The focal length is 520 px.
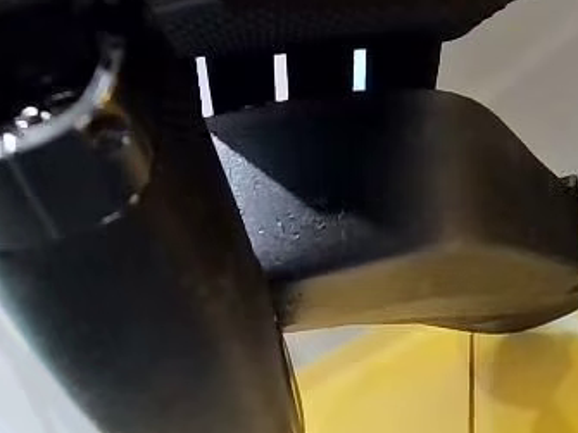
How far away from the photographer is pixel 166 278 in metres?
0.065

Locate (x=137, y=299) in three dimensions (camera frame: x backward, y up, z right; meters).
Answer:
(-0.066, -0.011, -0.020)

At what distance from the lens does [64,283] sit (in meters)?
0.062

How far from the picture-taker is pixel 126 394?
0.074 metres

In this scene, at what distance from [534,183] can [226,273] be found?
7.8 cm

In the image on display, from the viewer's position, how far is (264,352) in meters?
0.081

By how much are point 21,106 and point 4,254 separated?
1.7 cm

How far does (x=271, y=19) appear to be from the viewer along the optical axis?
0.062m

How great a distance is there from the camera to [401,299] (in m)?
0.097

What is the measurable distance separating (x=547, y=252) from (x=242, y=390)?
0.253 feet

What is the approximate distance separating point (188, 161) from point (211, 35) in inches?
0.62

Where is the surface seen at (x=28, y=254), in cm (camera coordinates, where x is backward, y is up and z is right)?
(-5.9, -0.4, -3.0)

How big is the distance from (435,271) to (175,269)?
5.2 cm

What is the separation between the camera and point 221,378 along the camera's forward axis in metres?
0.077

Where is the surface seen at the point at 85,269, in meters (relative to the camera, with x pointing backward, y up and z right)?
(-0.062, -0.006, -0.025)

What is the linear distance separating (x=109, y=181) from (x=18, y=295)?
0.066 ft

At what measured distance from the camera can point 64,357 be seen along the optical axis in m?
0.069

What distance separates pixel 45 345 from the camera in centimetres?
6.8
